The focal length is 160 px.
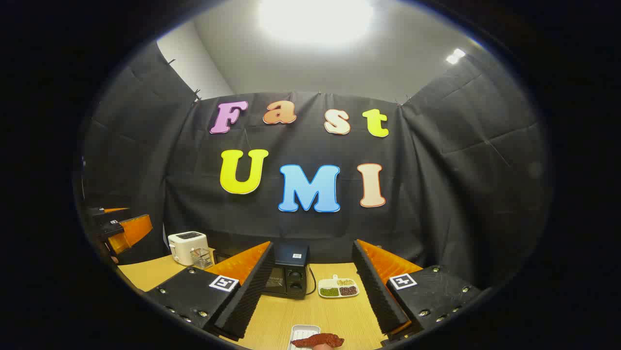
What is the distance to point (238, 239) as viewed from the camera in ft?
2.668

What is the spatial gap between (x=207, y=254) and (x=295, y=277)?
50.2 centimetres

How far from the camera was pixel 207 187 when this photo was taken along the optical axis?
875 millimetres

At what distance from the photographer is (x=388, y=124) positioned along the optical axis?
1.140 meters

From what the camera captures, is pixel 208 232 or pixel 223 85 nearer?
pixel 208 232

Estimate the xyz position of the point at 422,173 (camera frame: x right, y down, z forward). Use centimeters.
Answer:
(78.9, -1.5, 89.5)

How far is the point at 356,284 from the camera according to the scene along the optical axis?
46.8 centimetres

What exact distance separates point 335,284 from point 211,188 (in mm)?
938

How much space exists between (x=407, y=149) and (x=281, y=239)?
1.126 m

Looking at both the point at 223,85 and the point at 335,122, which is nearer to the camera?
the point at 335,122

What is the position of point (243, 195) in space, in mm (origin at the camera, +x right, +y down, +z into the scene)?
(-414, 142, 890)

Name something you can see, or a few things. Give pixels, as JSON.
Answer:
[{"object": "reddish-brown food", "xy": [318, 340]}, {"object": "clear rack", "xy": [201, 259]}]

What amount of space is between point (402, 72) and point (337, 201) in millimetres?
2476

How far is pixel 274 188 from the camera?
3.007 ft

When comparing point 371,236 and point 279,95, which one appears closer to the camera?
point 371,236

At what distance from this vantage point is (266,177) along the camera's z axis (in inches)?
36.71

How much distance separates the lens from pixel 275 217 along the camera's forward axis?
86.3 cm

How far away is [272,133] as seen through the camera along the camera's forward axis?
3.376ft
